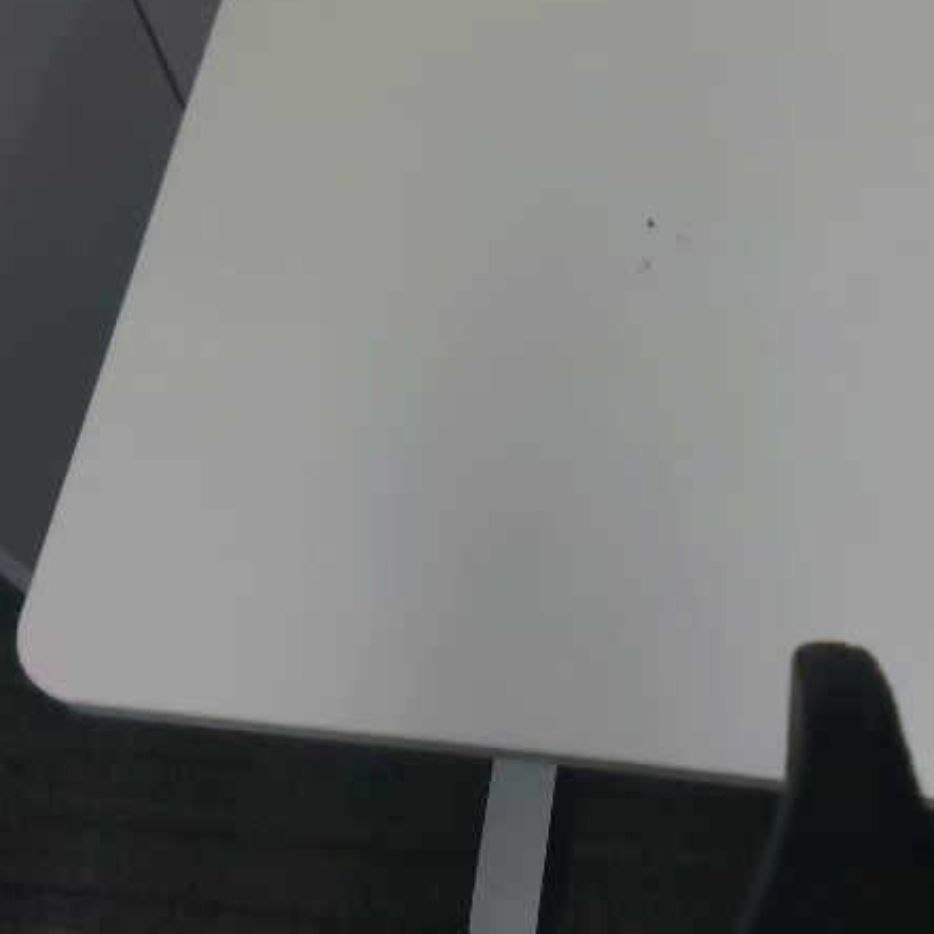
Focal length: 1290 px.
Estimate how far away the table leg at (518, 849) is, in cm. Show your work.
True span ~ 6.0 cm
Edges: (482, 844), (545, 853)
Apparent span = sqrt((545 - 482)**2 + (853 - 844)**2) = 64 px
Depth = focal length * true span / apparent span = 1290 * 6.0 / 64 = 120.9 cm
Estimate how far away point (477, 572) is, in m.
0.489
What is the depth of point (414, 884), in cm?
127.7
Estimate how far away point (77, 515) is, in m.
0.502
